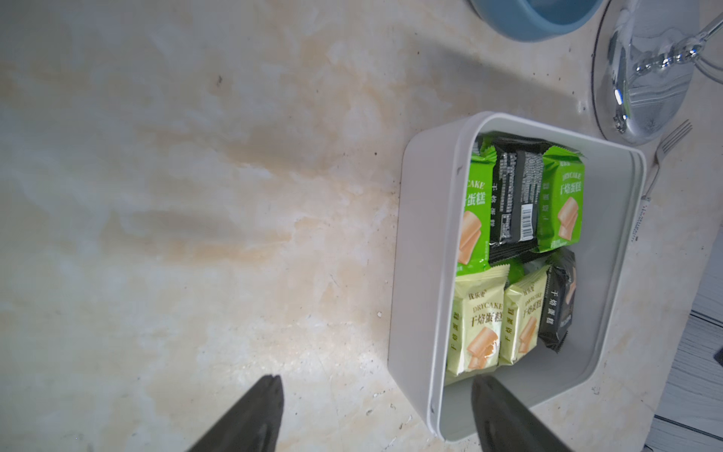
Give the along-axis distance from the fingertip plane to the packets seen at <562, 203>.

Approx. 4.4 inches.

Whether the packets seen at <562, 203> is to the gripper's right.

Yep.

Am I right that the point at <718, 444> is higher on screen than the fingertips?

Nope.

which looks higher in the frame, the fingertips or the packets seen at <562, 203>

The packets seen at <562, 203>.

